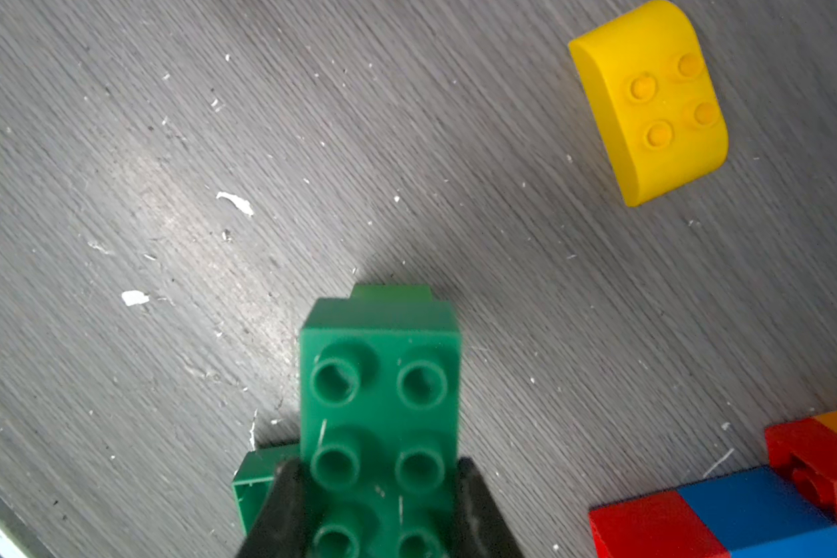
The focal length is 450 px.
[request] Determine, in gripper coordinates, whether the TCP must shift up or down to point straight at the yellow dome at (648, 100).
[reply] up
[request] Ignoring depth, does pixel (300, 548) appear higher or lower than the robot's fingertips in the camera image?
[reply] lower
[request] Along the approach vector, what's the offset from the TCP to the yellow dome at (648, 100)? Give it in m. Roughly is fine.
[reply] 0.08 metres
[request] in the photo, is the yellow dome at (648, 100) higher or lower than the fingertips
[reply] higher
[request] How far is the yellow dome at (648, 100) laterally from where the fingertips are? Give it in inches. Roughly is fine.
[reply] 3 inches right
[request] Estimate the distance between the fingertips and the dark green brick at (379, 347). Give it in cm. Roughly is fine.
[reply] 3 centimetres
